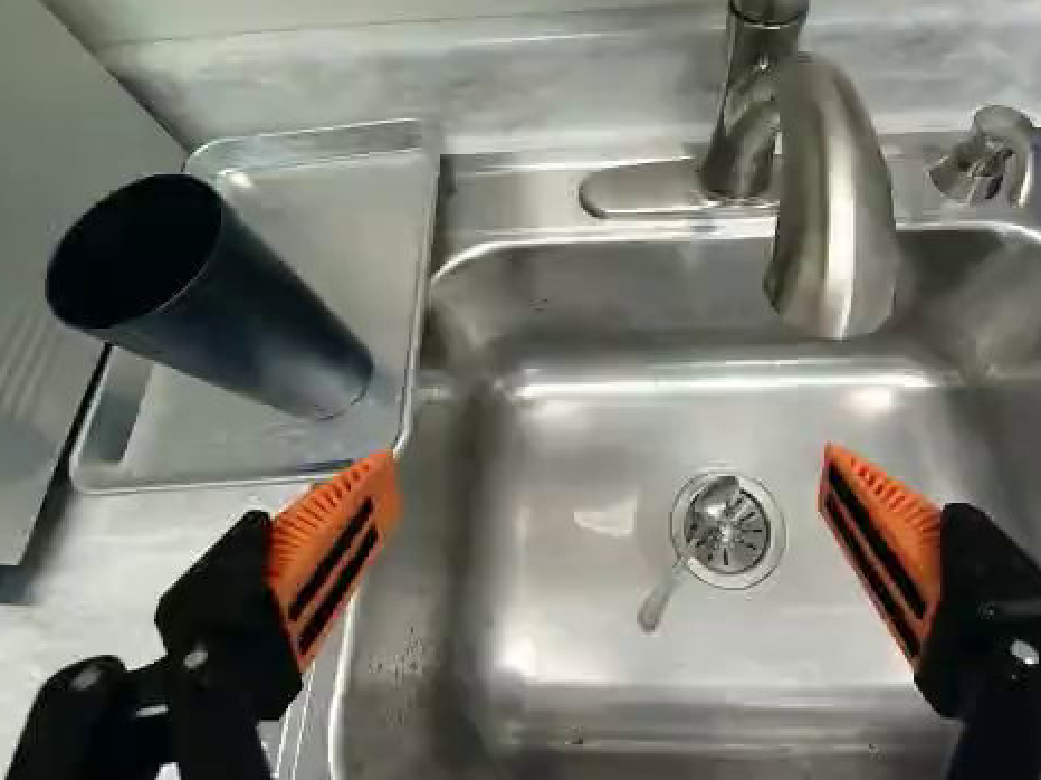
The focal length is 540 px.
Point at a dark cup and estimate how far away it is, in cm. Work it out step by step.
Location: (159, 271)
Edge pixels: (188, 374), (247, 226)
Apparent size = sqrt((247 - 188)^2 + (374 - 226)^2) = 159 px
Actual size: about 8.3 cm
Depth = focal length * actual size / apparent size = 540 * 8.3 / 159 = 28.2 cm
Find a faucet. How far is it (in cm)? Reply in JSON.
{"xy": [834, 269], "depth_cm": 20.0}
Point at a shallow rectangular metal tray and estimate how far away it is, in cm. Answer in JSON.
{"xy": [338, 197], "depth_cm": 48.4}
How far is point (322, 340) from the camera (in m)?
0.33
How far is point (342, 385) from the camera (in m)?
0.36
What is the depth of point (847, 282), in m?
0.20
